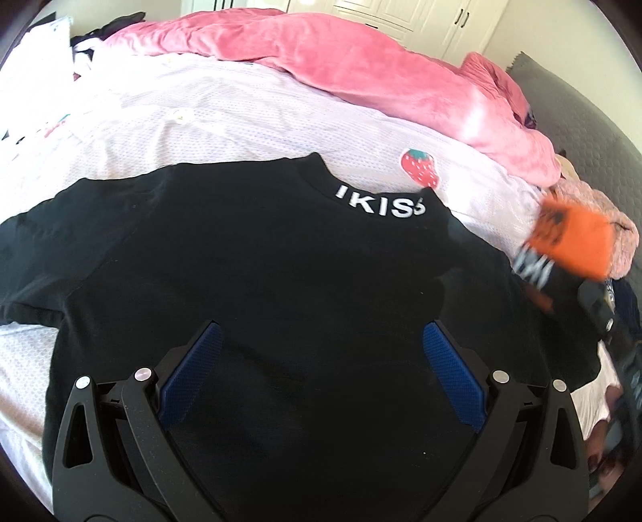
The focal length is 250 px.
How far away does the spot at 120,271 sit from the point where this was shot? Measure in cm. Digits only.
12.6
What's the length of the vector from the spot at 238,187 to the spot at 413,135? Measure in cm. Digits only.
28.7
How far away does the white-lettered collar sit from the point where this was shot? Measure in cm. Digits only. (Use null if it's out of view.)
22.4
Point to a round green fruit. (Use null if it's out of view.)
null
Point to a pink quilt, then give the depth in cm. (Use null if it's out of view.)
361,72, 32.4 cm
